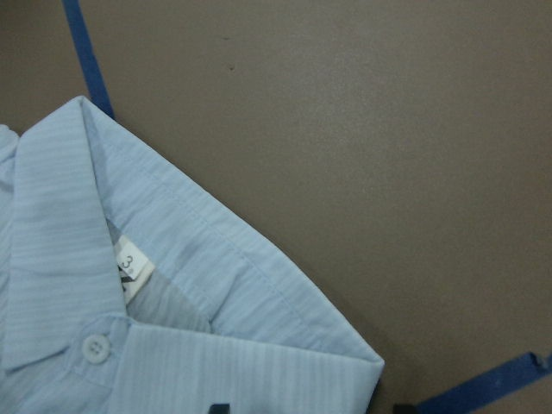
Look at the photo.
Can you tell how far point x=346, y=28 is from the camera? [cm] 21.5
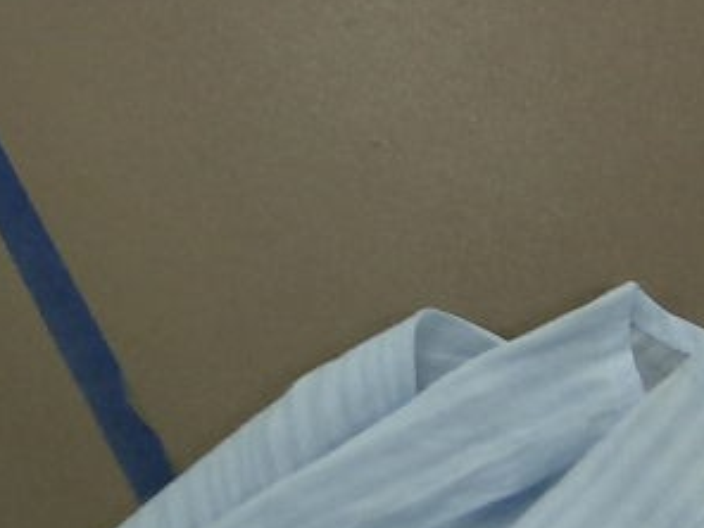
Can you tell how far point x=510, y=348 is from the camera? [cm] 22.3
